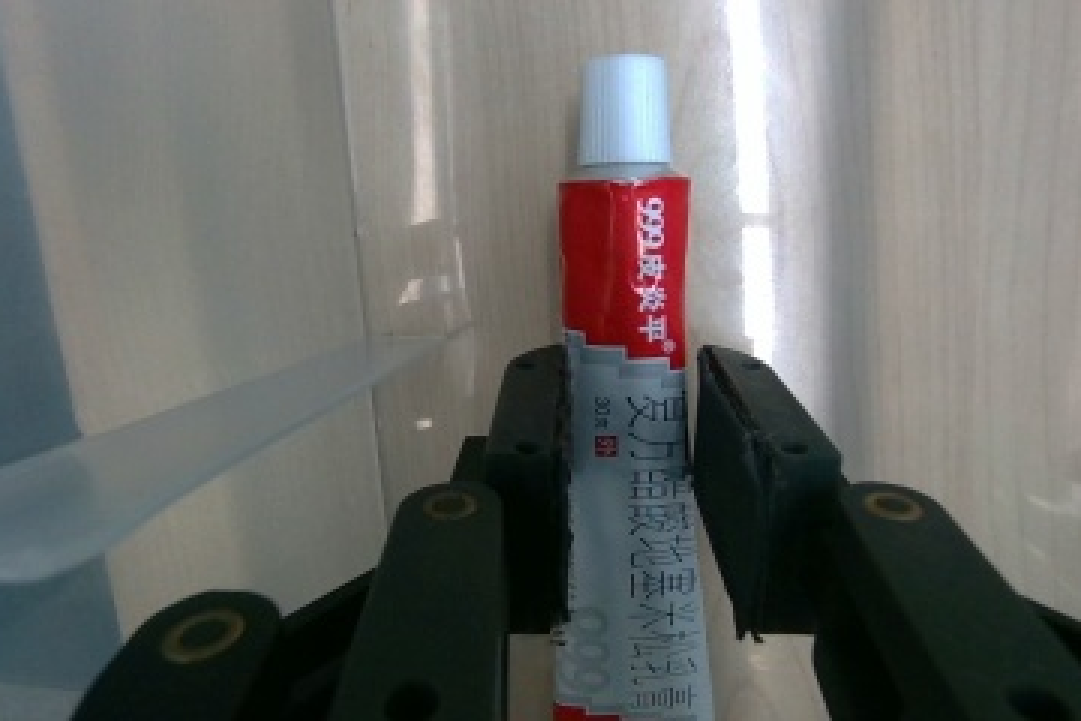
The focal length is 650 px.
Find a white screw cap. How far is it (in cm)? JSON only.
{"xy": [626, 79], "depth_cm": 8.9}
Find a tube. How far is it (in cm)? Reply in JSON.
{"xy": [629, 659], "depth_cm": 9.8}
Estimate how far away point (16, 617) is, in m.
0.139
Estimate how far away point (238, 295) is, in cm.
12.6
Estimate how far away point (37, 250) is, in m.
0.125
